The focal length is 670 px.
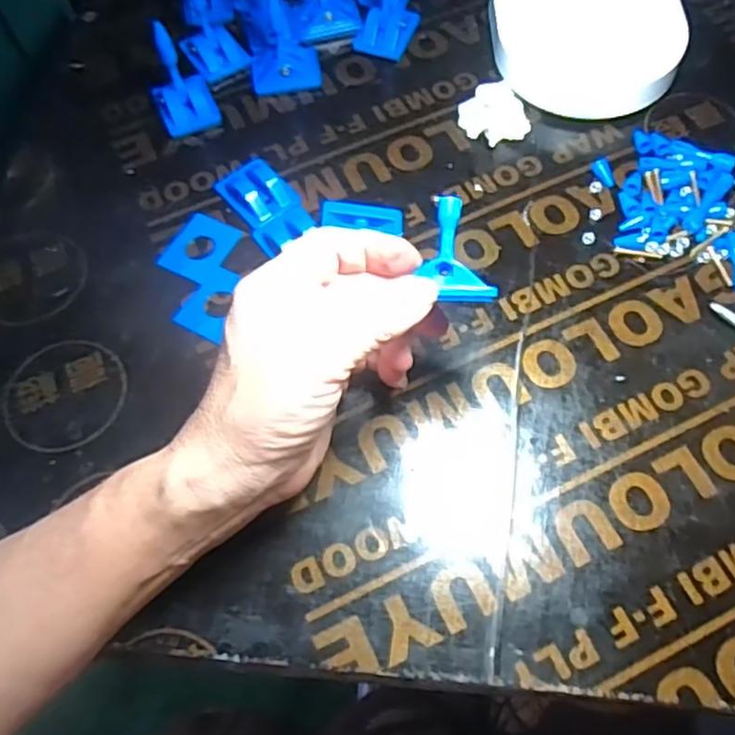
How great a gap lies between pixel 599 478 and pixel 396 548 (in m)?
0.104

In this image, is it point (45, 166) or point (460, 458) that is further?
point (45, 166)

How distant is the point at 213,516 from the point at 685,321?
0.263 m

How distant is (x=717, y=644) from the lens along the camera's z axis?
11.19 inches

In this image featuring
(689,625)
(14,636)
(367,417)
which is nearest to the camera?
(14,636)

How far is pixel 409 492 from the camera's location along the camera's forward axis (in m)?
0.323

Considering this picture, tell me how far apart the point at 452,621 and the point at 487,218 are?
225 millimetres

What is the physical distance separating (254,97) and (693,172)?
0.281 m

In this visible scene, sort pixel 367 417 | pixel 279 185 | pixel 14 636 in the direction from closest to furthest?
pixel 14 636, pixel 367 417, pixel 279 185

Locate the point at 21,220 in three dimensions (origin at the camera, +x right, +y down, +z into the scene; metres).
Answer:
(-0.208, -0.088, 0.417)

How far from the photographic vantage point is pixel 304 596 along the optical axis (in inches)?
11.99

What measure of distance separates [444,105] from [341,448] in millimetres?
244

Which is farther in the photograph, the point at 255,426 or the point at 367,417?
the point at 367,417

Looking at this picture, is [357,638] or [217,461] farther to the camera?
[357,638]

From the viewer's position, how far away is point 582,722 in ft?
1.444

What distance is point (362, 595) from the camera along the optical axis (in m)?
0.304

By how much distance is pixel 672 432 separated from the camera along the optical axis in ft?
1.075

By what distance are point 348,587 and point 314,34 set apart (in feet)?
1.195

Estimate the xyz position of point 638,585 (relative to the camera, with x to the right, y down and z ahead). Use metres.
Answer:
(0.123, 0.099, 0.297)

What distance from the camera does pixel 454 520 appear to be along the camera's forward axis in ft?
1.038

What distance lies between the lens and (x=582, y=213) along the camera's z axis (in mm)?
392

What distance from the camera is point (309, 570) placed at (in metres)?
0.309

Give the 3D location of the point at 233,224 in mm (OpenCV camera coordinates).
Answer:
(-79, -85, 405)
